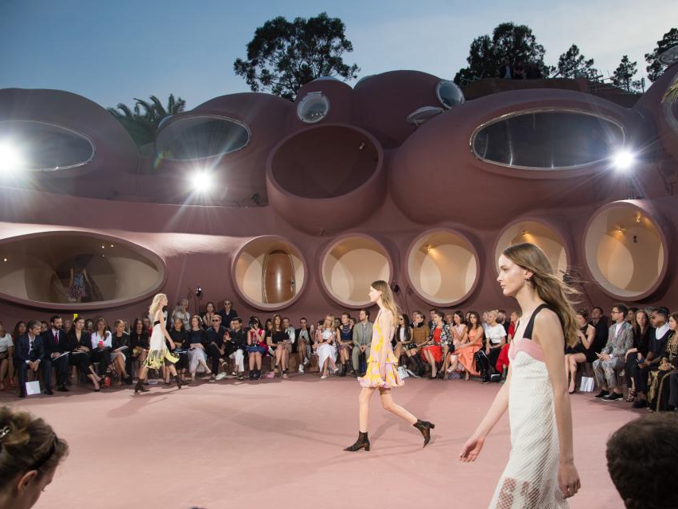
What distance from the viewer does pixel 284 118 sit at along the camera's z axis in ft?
64.1

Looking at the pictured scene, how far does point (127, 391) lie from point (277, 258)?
7582 mm

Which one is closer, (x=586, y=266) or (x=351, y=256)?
(x=586, y=266)

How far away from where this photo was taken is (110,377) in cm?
1139

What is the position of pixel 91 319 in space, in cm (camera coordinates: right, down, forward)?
(-628, 163, 1394)

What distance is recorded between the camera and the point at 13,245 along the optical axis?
1485 centimetres

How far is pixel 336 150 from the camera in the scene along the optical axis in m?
17.7

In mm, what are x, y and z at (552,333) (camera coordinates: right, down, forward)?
(1017, 375, 2588)

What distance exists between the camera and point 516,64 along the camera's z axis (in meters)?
25.5

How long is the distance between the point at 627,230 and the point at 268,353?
9.22 m

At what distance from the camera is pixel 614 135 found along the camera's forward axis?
13536 mm

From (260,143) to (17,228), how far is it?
7.96 m

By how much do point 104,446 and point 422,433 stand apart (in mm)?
3648

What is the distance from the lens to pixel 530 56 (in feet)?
119

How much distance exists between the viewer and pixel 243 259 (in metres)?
16.5

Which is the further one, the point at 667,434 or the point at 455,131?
the point at 455,131

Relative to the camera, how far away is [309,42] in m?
37.7

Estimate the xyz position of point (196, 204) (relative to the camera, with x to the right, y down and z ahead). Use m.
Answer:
(-4.56, -1.61, 17.61)

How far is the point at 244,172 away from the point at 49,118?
607cm

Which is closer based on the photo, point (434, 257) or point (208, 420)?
point (208, 420)

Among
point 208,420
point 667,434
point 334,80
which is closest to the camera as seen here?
point 667,434

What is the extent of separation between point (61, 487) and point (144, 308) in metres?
10.0

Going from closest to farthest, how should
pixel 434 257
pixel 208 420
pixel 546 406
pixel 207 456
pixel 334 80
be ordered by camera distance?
pixel 546 406
pixel 207 456
pixel 208 420
pixel 434 257
pixel 334 80
